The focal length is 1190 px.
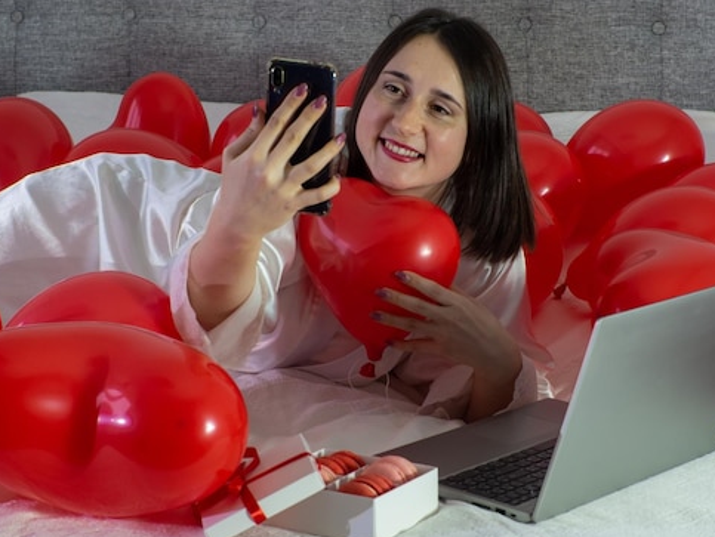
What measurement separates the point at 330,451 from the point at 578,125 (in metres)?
1.44

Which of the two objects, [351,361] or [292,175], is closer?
[292,175]

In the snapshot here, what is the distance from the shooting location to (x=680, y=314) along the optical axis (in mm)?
1117

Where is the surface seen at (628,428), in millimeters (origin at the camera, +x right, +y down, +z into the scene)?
(262, 155, 1154)

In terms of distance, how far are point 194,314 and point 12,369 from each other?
38 cm

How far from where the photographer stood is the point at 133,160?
1735 millimetres

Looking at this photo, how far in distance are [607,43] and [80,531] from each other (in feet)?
6.33

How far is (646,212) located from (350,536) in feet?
2.82

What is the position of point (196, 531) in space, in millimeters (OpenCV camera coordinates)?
(-147, 240, 1076)

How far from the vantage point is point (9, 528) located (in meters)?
1.05

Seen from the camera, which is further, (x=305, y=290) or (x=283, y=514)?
(x=305, y=290)

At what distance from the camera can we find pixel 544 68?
269 centimetres

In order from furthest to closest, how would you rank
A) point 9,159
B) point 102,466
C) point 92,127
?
point 92,127 → point 9,159 → point 102,466

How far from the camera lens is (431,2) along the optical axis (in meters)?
2.67

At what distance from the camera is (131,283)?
1325 mm

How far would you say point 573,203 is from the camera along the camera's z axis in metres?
2.02

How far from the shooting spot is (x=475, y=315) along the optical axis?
59.8 inches

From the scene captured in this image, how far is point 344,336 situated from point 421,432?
32 cm

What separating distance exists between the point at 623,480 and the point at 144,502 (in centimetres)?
48

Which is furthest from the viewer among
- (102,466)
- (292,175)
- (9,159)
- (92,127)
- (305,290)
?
(92,127)

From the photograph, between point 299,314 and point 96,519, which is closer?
point 96,519

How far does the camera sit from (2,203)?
170 cm

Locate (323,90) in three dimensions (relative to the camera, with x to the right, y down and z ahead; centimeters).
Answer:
(-4, -18, 123)
